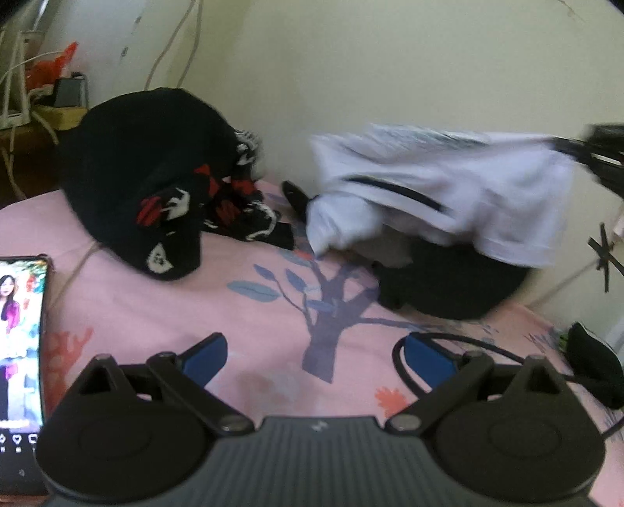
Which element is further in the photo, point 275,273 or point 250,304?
point 275,273

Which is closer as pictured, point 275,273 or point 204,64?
point 275,273

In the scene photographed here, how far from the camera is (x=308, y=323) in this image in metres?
0.233

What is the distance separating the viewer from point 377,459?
47mm

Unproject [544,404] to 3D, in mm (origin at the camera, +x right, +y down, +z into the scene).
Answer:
(59, 36, 53)

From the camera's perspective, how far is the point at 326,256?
0.359m

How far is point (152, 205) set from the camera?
17.7cm

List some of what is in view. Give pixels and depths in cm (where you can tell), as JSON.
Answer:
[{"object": "cream wall", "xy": [390, 78], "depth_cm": 41.3}, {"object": "pink bedsheet", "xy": [233, 312], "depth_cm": 20.6}, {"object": "black cable", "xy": [470, 339]}, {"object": "white T-shirt", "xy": [440, 194]}, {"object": "phone", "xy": [19, 351]}]

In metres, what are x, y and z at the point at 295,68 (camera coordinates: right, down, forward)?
(-0.042, -0.354, 0.425)

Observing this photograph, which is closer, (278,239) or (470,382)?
(470,382)

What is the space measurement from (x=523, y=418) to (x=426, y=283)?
0.231 metres

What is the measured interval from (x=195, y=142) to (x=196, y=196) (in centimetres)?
5.8

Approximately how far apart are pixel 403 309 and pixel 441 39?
1.540 ft

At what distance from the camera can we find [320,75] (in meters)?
0.427

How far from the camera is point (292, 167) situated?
19.92 inches

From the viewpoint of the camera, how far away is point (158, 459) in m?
0.042

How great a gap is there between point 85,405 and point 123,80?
0.555 metres

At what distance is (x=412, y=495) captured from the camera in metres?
0.037
